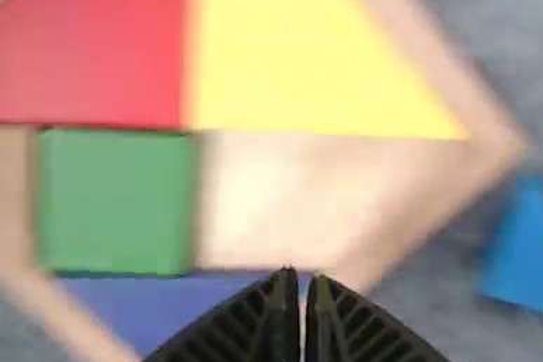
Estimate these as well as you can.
camera frame: the location of the red triangle at (x=79, y=49) relative to the small light blue triangle at (x=531, y=271), as left/right, up/down, forward/back distances?
11.1 centimeters to the left, 5.4 centimeters up and 2.4 centimeters back
Is the green square at (x=117, y=190) under 6 centimeters across?
yes
Locate the green square at (x=117, y=190) first; is the small light blue triangle at (x=531, y=271) on its left or right side in the image?
right
Down or up in the picture: which way must the red triangle at (x=79, y=49) go to end up at the green square at (x=117, y=190)?
down
